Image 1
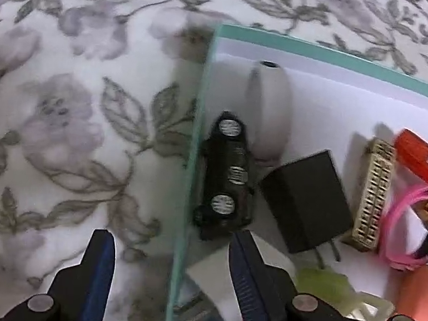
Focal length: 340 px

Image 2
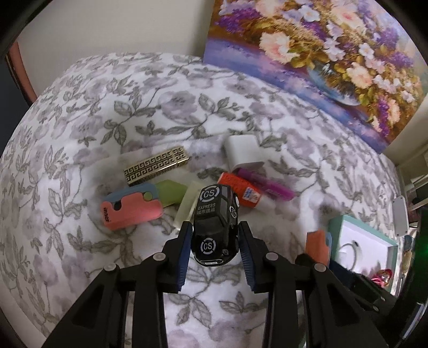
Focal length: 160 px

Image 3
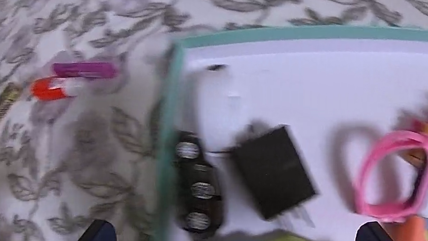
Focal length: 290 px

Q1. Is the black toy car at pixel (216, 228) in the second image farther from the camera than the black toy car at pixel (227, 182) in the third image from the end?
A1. No.

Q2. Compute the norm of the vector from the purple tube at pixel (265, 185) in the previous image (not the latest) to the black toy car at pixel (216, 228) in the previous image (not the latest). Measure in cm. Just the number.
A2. 11.5

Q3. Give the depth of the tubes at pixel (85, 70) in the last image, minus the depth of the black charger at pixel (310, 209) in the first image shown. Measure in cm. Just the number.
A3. 8.0

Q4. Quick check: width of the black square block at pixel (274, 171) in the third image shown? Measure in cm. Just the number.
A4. 3.9

